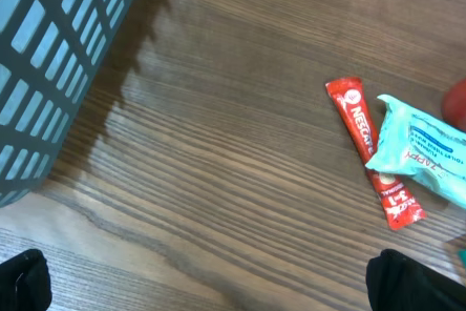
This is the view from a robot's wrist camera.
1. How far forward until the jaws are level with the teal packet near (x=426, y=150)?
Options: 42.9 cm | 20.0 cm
20.0 cm
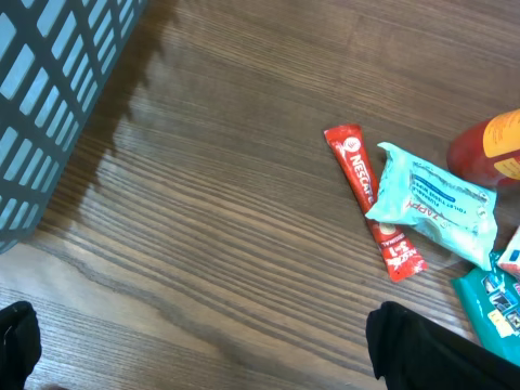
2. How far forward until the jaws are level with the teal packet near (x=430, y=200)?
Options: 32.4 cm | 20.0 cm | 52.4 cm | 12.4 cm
20.0 cm
